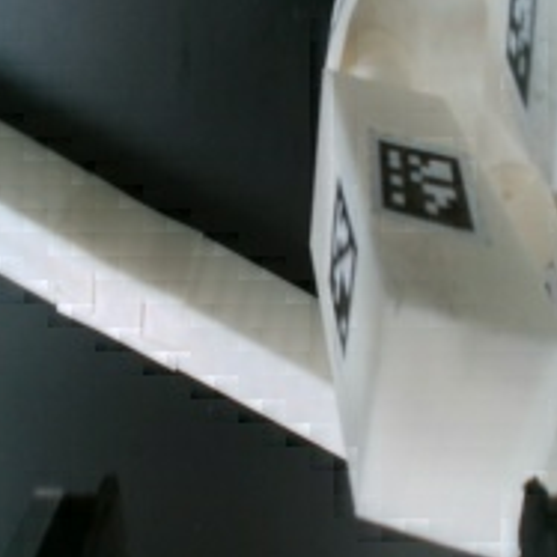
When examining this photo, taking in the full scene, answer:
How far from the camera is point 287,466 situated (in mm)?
252

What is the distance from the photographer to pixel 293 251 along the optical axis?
0.209 metres

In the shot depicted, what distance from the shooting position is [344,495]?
253 mm

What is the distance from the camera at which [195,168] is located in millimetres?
203

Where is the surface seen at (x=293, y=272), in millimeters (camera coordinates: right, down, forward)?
(7, -2, 212)

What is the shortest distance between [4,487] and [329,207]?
10.22 inches

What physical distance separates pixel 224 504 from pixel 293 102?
14.4cm

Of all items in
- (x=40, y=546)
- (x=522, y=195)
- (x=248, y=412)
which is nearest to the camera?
(x=40, y=546)

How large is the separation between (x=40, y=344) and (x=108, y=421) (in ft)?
0.137

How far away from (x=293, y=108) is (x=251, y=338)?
2.14 inches

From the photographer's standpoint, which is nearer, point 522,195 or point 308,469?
point 522,195

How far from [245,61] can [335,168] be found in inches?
2.84

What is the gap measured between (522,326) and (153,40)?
0.492ft

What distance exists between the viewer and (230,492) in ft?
0.873

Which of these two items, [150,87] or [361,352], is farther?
[150,87]

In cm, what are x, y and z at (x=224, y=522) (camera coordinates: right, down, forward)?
(-3.1, 8.0, 27.5)

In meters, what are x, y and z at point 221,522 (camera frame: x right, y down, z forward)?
(-0.033, 0.080, 0.276)

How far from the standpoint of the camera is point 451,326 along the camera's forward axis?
85mm

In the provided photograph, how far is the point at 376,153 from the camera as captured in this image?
114 millimetres

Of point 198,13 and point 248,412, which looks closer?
point 198,13

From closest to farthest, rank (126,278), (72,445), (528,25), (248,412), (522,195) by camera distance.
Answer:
(528,25) < (522,195) < (126,278) < (248,412) < (72,445)

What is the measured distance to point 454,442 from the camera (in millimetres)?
94

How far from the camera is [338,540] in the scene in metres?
0.265
